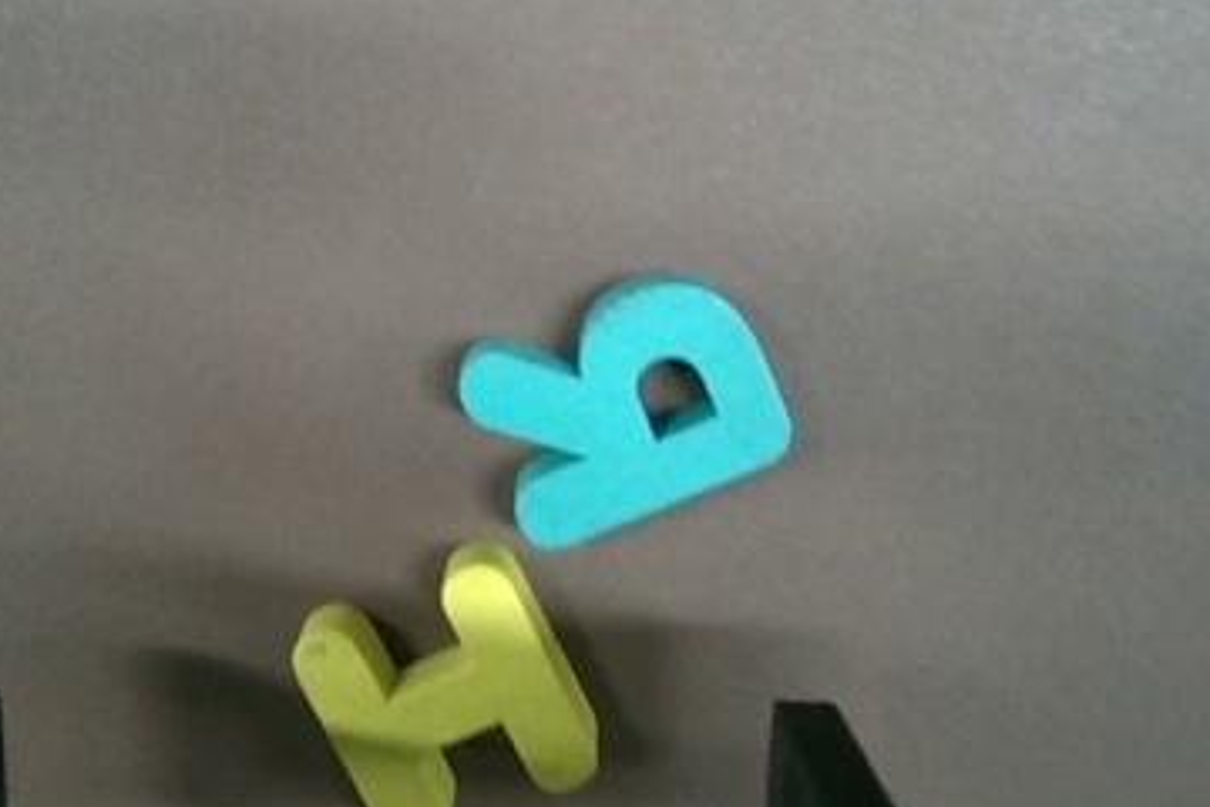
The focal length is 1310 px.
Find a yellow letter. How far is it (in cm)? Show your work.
Pixel: (452, 697)
Endpoints: (339, 752), (558, 642)
Size in pixels = sqrt((558 - 339)^2 + (752 - 642)^2) = 245 px
True size: about 3.0 cm
Depth = focal length * true size / size in pixels = 1310 * 3.0 / 245 = 16.0 cm
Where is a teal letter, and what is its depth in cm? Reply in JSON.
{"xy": [630, 411], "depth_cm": 15.0}
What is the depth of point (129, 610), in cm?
16.5
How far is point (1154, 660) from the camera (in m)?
0.162
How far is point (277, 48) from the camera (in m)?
0.153
